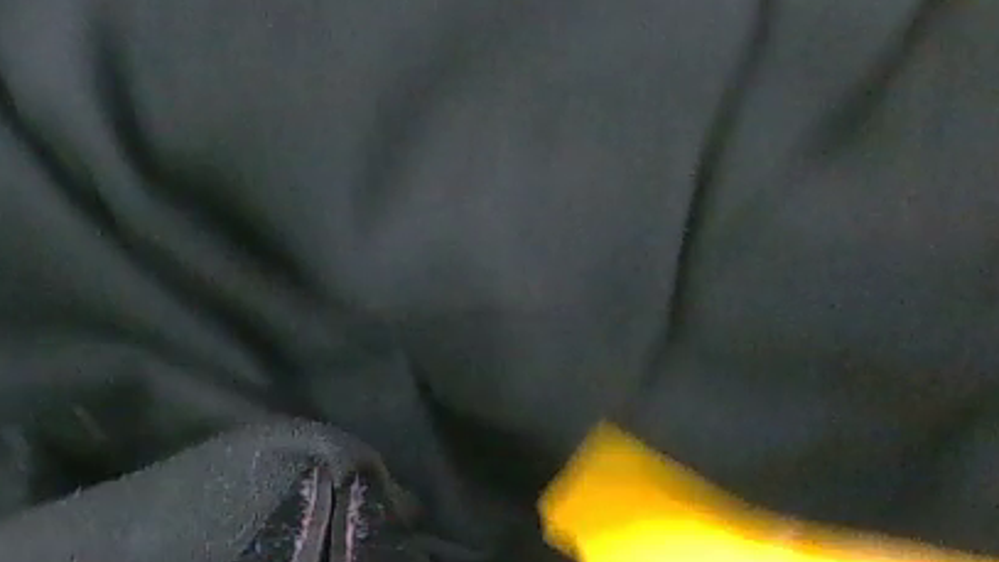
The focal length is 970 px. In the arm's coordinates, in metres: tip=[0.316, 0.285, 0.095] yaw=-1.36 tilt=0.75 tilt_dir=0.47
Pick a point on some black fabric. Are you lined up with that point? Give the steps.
Black fabric: at (452, 131)
Going straight down, the gripper lands at: (385, 447)
Offset right in the picture ~ 0.014 m
Offset up in the picture ~ 0.057 m
Picture right, in the arm's axes = (cos(yaw), sin(yaw)) = (cos(-1.36), sin(-1.36)) = (0.209, -0.978)
Picture up, in the arm's axes = (-sin(yaw), cos(yaw)) = (0.978, 0.209)
Move = offset right * picture right + offset up * picture up = 0.014 * (0.209, -0.978) + 0.057 * (0.978, 0.209) = (0.059, -0.002) m
Goal = tip + move = (0.316, 0.285) + (0.059, -0.002) = (0.375, 0.283) m
Distance to move = sqrt(0.059**2 + (-0.002)**2) = 0.059 m
Lined up (within 0.02 m)? 0.059 >= 0.02, so no
